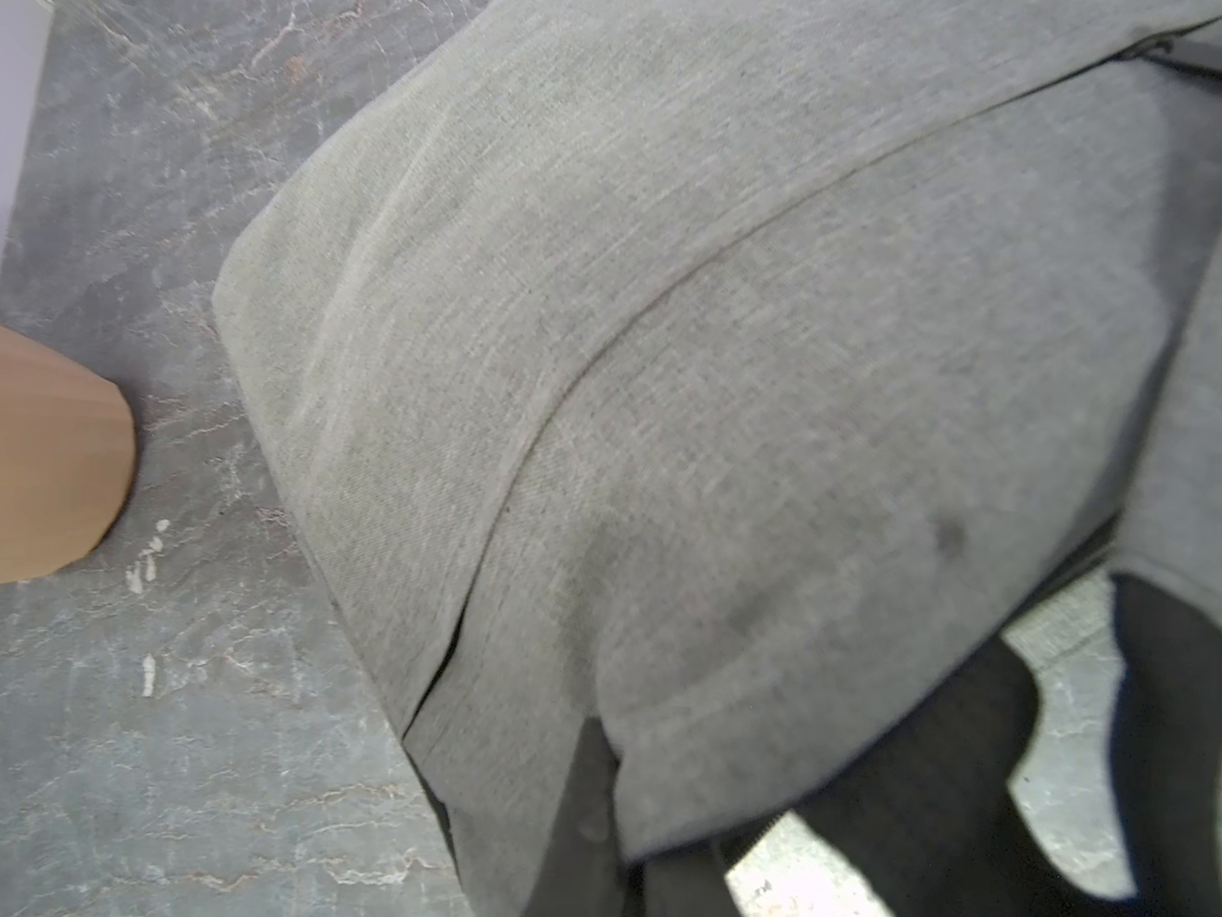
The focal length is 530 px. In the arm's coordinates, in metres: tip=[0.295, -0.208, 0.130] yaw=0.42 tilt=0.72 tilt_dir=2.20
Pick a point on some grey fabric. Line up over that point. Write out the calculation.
Grey fabric: at (700, 316)
Where the gripper would land: (664, 656)
Error right in the image: about 0.020 m
Error up in the image: about 0.079 m
Image right, in the arm's axes = (cos(yaw), sin(yaw)) = (cos(0.42), sin(0.42)) = (0.913, 0.408)
Image up, in the arm's axes = (-sin(yaw), cos(yaw)) = (-0.408, 0.913)
Move = error right * image right + error up * image up = 0.020 * (0.913, 0.408) + 0.079 * (-0.408, 0.913) = (-0.014, 0.080) m
Goal = tip + move = (0.295, -0.208) + (-0.014, 0.080) = (0.281, -0.128) m
Length of the move = sqrt((-0.014)^2 + 0.080^2) = 0.081 m
Lined up before the move (within 0.02 m)? 0.081 >= 0.02, so no
